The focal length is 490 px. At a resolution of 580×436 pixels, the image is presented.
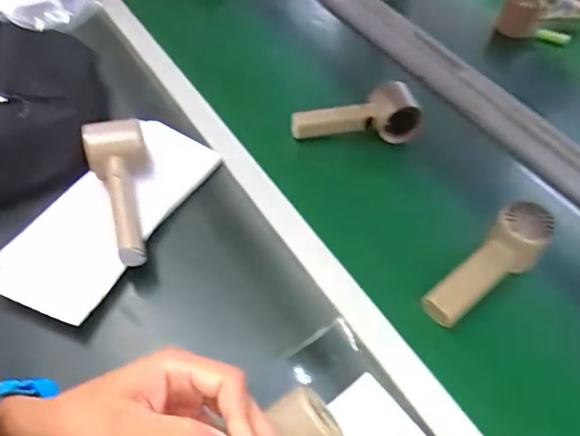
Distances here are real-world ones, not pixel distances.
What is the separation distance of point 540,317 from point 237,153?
0.38 metres

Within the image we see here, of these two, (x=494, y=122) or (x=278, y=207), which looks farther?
(x=494, y=122)

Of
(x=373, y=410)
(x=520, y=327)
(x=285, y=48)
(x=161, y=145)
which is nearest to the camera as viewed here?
(x=373, y=410)

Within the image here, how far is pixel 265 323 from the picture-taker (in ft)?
1.56

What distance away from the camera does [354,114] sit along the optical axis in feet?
1.97

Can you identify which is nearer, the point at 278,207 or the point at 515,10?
the point at 278,207

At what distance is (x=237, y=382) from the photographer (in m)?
0.27

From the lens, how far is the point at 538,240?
1.556 feet

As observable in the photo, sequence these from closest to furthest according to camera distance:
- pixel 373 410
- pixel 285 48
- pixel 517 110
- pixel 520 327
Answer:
pixel 373 410
pixel 520 327
pixel 517 110
pixel 285 48

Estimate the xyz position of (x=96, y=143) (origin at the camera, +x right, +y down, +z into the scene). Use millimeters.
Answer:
(-201, -77, 509)

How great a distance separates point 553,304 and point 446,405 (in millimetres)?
188

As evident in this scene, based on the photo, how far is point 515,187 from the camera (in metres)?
0.57

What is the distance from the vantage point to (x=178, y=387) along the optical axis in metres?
0.27

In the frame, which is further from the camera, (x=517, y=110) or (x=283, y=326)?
(x=517, y=110)

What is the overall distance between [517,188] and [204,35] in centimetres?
81.4

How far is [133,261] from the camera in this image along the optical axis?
1.517 ft

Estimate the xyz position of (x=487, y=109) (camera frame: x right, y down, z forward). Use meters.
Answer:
(0.276, -0.152, 0.686)

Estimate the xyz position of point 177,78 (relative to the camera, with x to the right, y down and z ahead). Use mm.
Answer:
(-152, -187, 659)

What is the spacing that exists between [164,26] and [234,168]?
76.4cm

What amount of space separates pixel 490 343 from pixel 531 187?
18.9cm

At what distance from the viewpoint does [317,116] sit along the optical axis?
0.59 meters

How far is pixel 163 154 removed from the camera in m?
0.59

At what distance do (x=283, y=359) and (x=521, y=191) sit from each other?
1.089 feet
